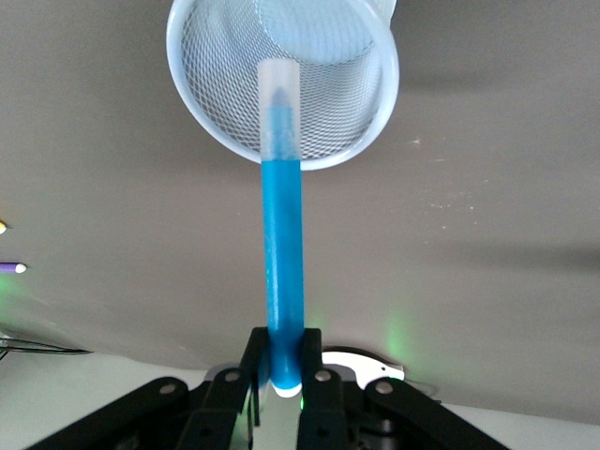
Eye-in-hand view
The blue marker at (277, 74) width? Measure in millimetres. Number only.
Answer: 14
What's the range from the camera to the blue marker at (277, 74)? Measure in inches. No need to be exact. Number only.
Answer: 5
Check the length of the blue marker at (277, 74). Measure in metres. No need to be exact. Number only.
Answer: 0.13
